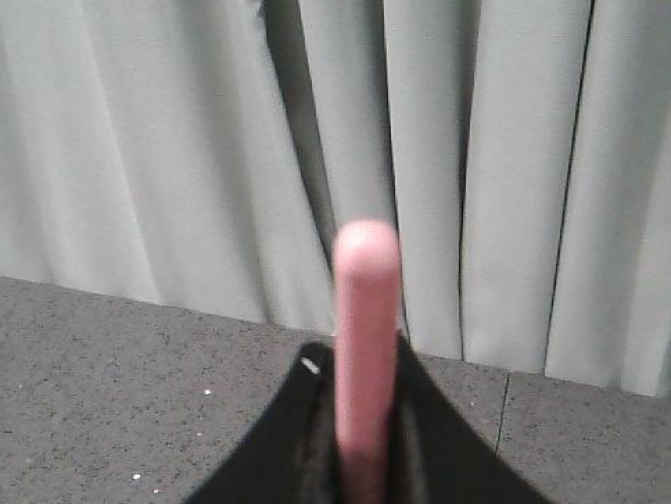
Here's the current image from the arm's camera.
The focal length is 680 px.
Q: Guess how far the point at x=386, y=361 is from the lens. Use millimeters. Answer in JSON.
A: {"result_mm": 87}
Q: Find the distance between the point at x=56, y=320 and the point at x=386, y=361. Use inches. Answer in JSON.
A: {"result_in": 26.5}
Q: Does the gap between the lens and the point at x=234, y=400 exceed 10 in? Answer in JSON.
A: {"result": true}
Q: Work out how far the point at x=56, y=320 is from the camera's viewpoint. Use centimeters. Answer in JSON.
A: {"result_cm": 69.5}
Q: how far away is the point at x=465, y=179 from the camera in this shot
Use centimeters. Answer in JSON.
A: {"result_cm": 56.0}
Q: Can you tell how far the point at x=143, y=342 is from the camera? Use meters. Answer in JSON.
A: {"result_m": 0.661}
